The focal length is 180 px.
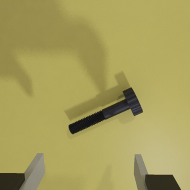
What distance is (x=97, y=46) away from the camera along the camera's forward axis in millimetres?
156

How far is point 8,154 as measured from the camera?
0.185 m

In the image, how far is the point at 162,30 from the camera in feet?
0.492

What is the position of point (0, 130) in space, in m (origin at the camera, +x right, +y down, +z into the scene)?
(-0.093, 0.035, 0.179)

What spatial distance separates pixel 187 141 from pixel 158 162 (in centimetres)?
3.6

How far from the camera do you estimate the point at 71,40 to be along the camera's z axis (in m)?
0.156

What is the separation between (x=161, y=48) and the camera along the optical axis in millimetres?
153

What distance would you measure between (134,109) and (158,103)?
3.6cm

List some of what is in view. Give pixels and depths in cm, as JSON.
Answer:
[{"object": "bolt", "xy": [109, 112], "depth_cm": 15.2}]

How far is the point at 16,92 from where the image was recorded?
0.169 meters

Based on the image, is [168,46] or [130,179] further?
[130,179]

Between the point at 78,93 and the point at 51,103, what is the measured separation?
0.092ft

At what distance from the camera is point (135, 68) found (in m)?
0.159

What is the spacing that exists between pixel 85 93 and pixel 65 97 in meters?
0.019

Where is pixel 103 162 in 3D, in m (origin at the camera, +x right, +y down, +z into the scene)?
(0.008, 0.070, 0.182)

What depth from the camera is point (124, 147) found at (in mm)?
177

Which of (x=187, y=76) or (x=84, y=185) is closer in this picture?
(x=187, y=76)
